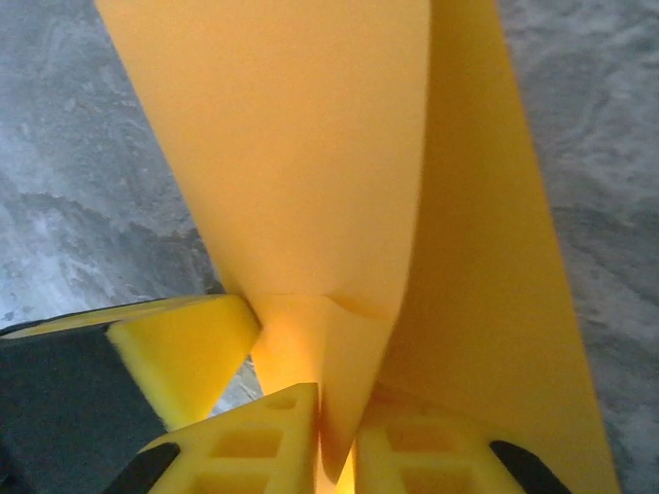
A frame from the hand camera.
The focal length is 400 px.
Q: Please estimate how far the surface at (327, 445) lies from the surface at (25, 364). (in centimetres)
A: 7.1 centimetres.
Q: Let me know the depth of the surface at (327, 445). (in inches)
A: 3.3 inches.
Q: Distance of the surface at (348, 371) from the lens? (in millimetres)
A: 95 millimetres.
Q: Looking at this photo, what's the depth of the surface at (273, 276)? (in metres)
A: 0.110 metres.
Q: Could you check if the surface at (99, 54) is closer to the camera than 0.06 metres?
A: No.
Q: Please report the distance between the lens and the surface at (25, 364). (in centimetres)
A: 9.1 centimetres.
